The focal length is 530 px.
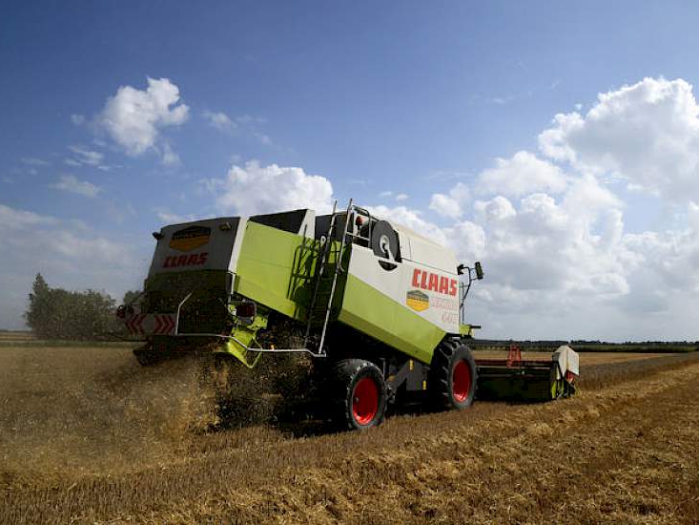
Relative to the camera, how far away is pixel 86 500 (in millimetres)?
4114

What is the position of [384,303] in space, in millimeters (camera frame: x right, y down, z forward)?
(543, 618, 8013)

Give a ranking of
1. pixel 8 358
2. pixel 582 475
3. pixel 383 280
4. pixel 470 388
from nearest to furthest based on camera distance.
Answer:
pixel 582 475
pixel 383 280
pixel 470 388
pixel 8 358

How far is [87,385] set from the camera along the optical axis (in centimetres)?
721

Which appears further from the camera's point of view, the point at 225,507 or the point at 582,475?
the point at 582,475

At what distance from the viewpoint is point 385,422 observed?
795cm

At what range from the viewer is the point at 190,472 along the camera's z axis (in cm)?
491

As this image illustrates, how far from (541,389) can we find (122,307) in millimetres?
7846

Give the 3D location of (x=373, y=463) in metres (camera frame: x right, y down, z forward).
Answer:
(0.24, 2.00, 5.27)

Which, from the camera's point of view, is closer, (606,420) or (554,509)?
(554,509)

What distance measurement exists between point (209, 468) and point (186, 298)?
1.97 metres

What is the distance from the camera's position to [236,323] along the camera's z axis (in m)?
6.25

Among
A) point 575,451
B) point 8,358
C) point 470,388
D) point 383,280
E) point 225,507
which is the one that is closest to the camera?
point 225,507

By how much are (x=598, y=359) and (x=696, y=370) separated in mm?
15186

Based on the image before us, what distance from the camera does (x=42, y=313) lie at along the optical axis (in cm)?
2434

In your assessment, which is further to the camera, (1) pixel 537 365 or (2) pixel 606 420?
(1) pixel 537 365

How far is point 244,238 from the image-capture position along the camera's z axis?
6434 mm

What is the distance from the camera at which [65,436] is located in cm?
574

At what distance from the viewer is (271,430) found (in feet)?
22.8

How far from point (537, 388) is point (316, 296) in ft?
18.8

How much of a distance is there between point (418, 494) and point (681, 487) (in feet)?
8.27

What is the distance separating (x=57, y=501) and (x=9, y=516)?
36 cm

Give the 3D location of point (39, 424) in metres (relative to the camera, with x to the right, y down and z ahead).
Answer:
(-3.49, 1.83, 6.30)
